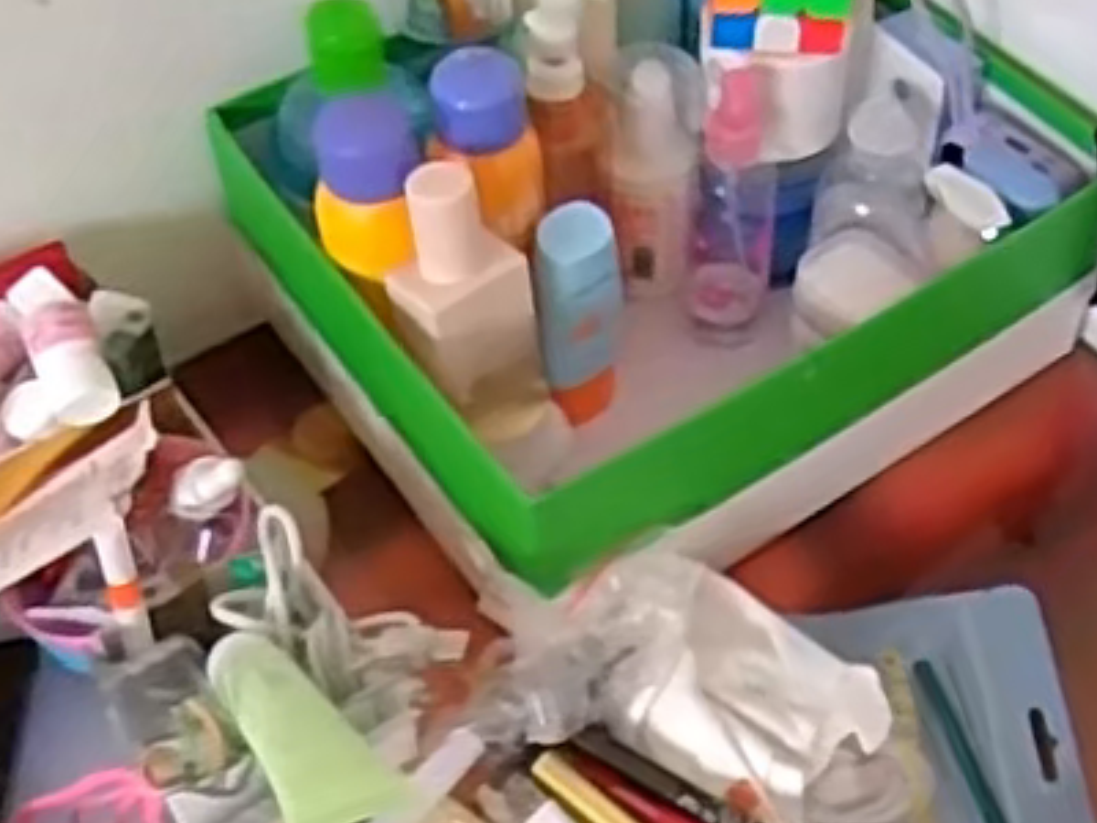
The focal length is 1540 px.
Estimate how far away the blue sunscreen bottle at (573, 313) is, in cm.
62.5
